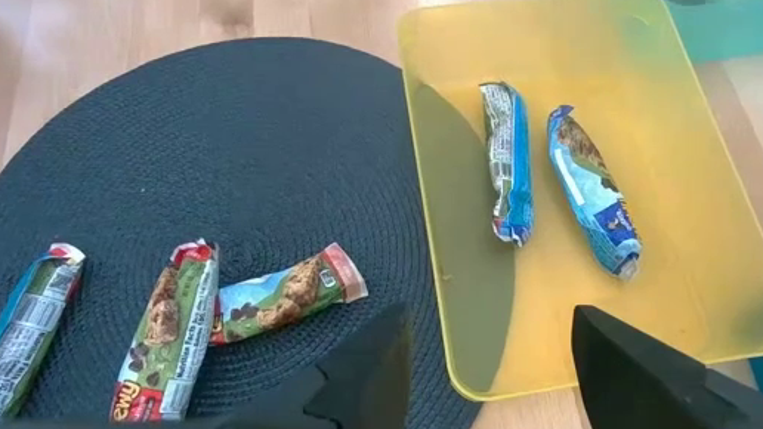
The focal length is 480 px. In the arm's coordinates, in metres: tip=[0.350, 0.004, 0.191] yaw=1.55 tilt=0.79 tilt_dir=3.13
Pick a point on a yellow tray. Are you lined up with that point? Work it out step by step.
Yellow tray: pixel (711, 228)
Spot straight below the gripper: (469, 419)
Error right in the picture: about 0.155 m
Error up in the picture: about 0.112 m
Picture right, in the arm's axes = (cos(yaw), sin(yaw)) = (cos(1.55), sin(1.55)) = (0.021, 1.000)
Picture up, in the arm's axes = (-sin(yaw), cos(yaw)) = (-1.000, 0.021)
Move = error right * picture right + error up * picture up = 0.155 * (0.021, 1.000) + 0.112 * (-1.000, 0.021) = (-0.109, 0.157) m
Target = tip + move = (0.350, 0.004) + (-0.109, 0.157) = (0.241, 0.161) m
Distance to move = sqrt((-0.109)^2 + 0.157^2) = 0.191 m
Lined up (within 0.02 m)? 0.191 >= 0.02, so no
